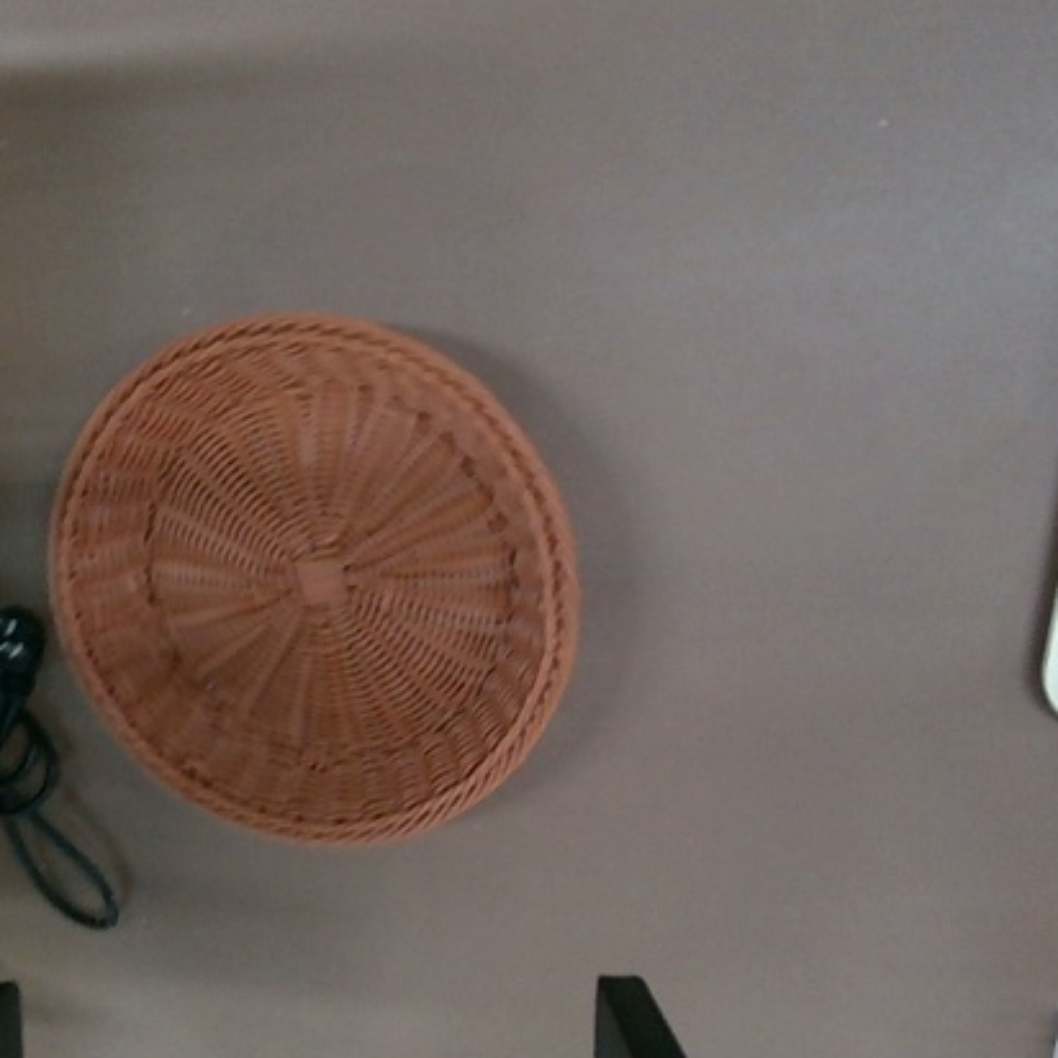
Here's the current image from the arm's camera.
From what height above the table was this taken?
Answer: ~54.4 cm
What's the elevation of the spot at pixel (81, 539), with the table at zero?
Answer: ~4.5 cm
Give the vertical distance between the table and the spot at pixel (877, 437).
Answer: ~0.0 cm
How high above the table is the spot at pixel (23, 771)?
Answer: ~1.9 cm
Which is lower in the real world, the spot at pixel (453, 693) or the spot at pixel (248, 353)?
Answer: the spot at pixel (453, 693)
